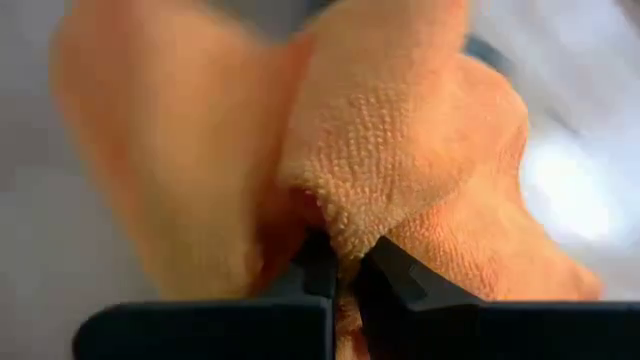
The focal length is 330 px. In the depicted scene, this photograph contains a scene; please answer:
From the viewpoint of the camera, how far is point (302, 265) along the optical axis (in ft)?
0.236

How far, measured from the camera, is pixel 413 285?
64mm

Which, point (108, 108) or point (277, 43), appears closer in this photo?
point (108, 108)

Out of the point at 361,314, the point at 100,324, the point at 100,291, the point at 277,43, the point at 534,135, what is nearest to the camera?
the point at 100,324

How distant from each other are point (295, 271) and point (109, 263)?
7.7cm

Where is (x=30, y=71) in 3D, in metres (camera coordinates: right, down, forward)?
(-0.109, -0.041, 0.120)

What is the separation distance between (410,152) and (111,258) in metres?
0.104

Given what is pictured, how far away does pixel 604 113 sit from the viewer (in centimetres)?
21.8

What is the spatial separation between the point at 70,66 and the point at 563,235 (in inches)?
9.35

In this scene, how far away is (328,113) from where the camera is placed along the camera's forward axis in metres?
0.089

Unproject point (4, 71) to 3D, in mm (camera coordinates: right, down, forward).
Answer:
(-116, -40, 118)

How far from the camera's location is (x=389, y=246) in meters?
0.083

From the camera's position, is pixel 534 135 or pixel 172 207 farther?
pixel 534 135

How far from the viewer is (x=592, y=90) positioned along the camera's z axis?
222mm

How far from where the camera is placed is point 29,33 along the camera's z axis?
125 millimetres

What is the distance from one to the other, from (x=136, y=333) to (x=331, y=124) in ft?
0.215

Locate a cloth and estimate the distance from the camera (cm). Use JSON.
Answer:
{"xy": [400, 150], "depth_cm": 8.9}

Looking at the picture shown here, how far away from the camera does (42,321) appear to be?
0.322 feet
